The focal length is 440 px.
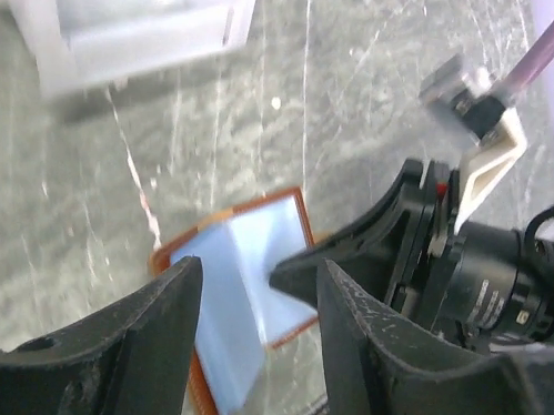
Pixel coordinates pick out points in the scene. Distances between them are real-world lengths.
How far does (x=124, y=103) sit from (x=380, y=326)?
214 mm

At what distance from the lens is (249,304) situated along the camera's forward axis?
28.3 cm

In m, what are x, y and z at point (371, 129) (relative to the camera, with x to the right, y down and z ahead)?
(0.082, -0.068, 0.380)

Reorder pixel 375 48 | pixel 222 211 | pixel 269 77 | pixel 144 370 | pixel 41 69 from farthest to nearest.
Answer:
pixel 375 48, pixel 269 77, pixel 222 211, pixel 41 69, pixel 144 370

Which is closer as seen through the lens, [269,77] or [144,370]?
[144,370]

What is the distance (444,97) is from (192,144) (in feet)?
0.50

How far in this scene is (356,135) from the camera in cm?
36.9

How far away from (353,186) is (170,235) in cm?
16.6

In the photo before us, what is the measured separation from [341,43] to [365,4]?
0.05 m

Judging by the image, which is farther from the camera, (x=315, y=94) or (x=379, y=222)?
(x=315, y=94)

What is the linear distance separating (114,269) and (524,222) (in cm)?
51.9

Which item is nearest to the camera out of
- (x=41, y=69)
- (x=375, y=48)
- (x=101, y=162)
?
(x=41, y=69)

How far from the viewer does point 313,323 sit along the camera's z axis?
1.085 ft

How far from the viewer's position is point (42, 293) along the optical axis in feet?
0.73

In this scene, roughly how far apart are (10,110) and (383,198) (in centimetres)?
20.2

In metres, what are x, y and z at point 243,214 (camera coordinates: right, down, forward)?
(-0.023, 0.005, 0.296)

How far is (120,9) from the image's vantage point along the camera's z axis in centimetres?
25.0

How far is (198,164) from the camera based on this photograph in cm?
27.8

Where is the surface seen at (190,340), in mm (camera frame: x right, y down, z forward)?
(-26, 40, 131)

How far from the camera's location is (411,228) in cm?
21.9

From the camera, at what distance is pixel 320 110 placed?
34.5 centimetres

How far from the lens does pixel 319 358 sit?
0.33 m

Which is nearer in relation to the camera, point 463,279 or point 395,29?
point 463,279
